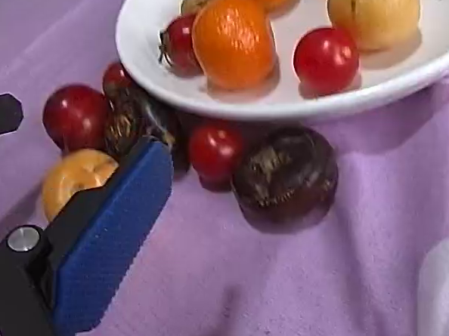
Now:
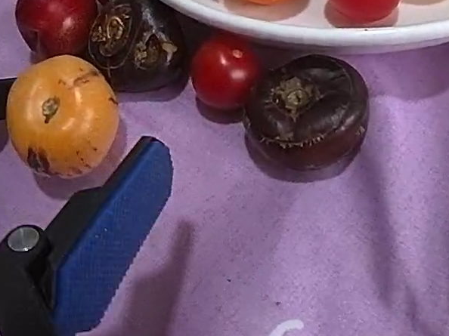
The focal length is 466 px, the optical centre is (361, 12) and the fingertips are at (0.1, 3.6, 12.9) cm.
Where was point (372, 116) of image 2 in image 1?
[341, 171]
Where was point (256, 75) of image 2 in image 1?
[241, 150]
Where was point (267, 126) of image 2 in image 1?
[248, 189]
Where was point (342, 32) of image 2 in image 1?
[308, 103]
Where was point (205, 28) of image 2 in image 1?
[195, 117]
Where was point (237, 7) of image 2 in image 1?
[220, 95]
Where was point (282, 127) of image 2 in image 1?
[259, 189]
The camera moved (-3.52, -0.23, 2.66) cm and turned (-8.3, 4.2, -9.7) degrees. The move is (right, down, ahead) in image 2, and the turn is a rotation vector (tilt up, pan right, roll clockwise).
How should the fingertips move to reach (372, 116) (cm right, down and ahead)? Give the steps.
In image 1: (341, 171)
Lens distortion: small
Corrected for the turn = (341, 171) rotated by (8.3, -4.2, 9.7) degrees = (288, 92)
Disparity in x = 288 - 372 = -84 px
Pixels from centre = 288 - 361 = -73 px
Depth = (focal length * move right - pixels from centre * move ahead) / disparity = (466 * (-3.52) - (-73) * 2.66) / (-84) = (-1640.32 - (-194.18)) / (-84) = -1446.14 / (-84) = 17.2 cm
Right of the camera = (x - centre x) * depth / focal length = (372 - 361) * 17.2 / 466 = 0.4 cm
Down from the camera = (y - centre y) * depth / focal length = (116 - 12) * 17.2 / 466 = 3.8 cm
Offset = (right, down, depth) - fingertips = (0.4, 3.8, 17.2) - (0.1, 3.6, 12.9) = (0.3, 0.2, 4.3) cm
If I closed now, would that point be between the fingertips? no
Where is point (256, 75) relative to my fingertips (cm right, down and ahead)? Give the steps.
In image 1: (241, 150)
Lens distortion: too large to triangulate
Estimated depth ~ 16.4 cm
Right of the camera = (x - centre x) * depth / focal length = (256 - 361) * 16.4 / 466 = -3.7 cm
Down from the camera = (y - centre y) * depth / focal length = (75 - 12) * 16.4 / 466 = 2.2 cm
Offset = (right, down, depth) - fingertips = (-3.7, 2.2, 16.4) - (0.1, 3.6, 12.9) = (-3.8, -1.4, 3.5) cm
If I closed now, would that point be between the fingertips? no
